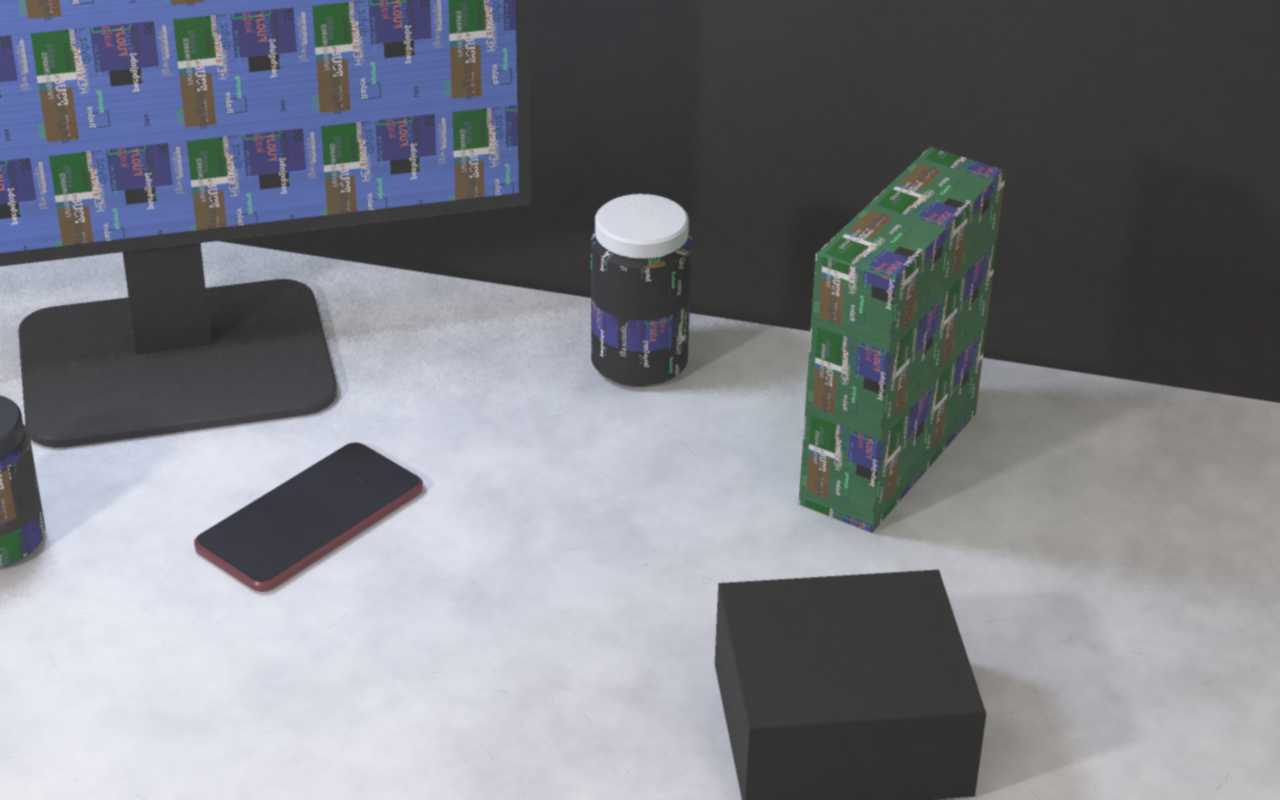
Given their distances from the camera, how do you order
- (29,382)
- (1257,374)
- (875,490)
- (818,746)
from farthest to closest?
1. (1257,374)
2. (29,382)
3. (875,490)
4. (818,746)

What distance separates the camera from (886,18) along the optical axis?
1.785 meters

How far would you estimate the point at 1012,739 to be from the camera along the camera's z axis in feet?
4.747

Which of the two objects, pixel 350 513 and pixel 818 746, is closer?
pixel 818 746

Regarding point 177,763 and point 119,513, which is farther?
point 119,513

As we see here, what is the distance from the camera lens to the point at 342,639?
59.46 inches

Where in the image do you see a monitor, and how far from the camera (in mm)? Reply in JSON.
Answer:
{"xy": [230, 159], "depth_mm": 1657}

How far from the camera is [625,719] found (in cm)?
145.6

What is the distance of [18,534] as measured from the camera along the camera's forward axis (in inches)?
60.97

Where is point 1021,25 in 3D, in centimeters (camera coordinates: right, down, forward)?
(28.2, -27.7, 176.2)

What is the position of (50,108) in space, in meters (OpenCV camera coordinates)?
(-0.396, -0.196, 1.601)

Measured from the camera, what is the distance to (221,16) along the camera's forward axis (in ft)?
5.225

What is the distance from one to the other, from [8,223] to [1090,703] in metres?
0.796

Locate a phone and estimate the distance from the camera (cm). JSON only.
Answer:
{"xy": [308, 516], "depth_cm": 159.6}

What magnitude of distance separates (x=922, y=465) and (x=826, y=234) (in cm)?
31.8

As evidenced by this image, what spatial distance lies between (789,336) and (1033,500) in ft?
0.822

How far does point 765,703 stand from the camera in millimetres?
1370

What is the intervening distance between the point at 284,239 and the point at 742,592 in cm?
74.5

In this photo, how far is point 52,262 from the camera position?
1858 millimetres
